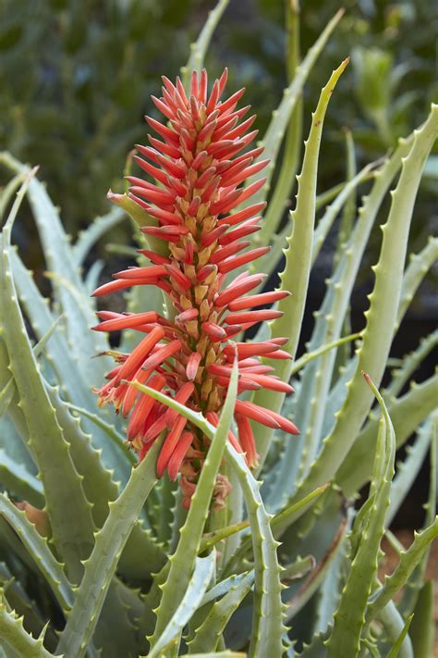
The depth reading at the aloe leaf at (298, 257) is 0.807 meters.
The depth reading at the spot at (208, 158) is 0.698 meters.
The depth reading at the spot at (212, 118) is 0.688 meters.
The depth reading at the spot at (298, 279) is 0.814 meters.
